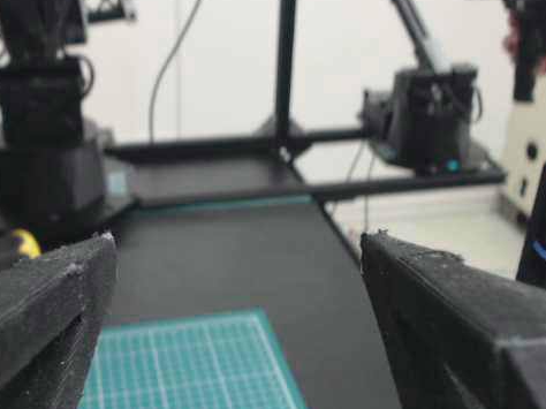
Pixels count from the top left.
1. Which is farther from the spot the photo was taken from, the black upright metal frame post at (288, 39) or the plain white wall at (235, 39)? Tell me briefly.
The plain white wall sits farther back.
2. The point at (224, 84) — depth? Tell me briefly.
Somewhere near 2.14 meters.
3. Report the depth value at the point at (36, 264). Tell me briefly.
The camera is 0.13 meters from the point at (36, 264).
